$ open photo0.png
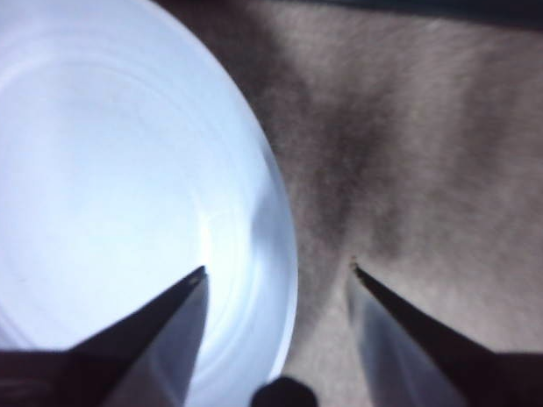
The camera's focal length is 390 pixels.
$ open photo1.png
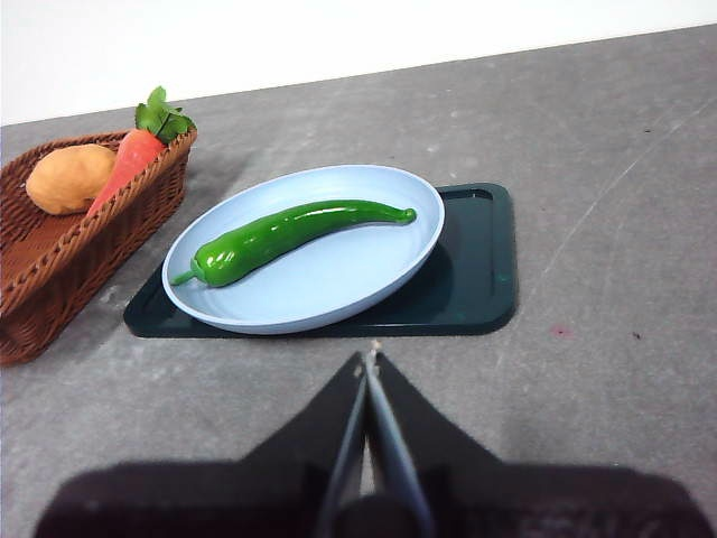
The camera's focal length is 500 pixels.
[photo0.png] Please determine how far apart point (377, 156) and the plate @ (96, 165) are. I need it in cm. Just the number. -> 11.5
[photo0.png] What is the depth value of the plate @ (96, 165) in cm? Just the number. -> 16.8
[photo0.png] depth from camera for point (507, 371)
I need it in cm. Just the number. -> 5.6
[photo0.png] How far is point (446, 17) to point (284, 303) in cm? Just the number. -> 10.6
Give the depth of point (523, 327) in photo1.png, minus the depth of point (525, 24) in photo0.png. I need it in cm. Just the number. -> 16.8
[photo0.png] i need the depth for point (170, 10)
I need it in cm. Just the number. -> 14.8
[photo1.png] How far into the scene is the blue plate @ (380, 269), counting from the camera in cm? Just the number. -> 33.8
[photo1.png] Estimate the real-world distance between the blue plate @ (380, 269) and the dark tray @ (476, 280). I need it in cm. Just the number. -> 6.3
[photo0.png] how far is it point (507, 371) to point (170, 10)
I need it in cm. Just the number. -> 15.0
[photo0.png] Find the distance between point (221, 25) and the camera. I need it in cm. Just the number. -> 14.3
